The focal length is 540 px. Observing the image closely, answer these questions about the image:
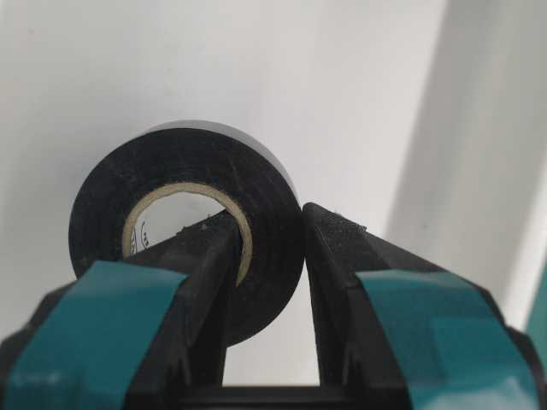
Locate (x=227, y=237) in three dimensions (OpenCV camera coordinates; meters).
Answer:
(-0.010, 0.009, 0.132)

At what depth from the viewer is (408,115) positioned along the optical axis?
0.207 meters

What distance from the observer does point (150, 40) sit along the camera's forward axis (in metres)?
0.208

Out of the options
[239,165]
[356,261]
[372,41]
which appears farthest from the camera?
[372,41]

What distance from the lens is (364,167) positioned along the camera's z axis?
0.685ft

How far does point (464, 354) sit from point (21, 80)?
0.194 metres

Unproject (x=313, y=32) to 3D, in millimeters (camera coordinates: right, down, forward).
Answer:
(18, -64, 206)

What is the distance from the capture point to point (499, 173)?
18.2cm

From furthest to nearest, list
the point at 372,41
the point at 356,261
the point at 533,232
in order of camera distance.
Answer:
the point at 372,41, the point at 533,232, the point at 356,261

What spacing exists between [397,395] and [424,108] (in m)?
0.152

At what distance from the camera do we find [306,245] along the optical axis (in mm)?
146

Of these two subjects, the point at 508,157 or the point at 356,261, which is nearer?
the point at 356,261

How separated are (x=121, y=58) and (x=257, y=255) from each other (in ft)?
0.354

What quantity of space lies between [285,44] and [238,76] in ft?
0.070

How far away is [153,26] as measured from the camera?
0.207m

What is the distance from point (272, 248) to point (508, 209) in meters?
0.083

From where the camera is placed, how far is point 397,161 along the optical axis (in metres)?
0.208

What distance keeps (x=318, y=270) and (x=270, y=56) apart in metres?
0.106

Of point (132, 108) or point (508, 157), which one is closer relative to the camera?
point (508, 157)

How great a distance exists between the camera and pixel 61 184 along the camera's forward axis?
21.2 centimetres

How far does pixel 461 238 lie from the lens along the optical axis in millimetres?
193

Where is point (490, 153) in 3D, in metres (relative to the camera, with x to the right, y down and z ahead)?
(0.077, -0.016, 0.188)

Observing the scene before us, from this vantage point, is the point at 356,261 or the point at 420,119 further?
the point at 420,119
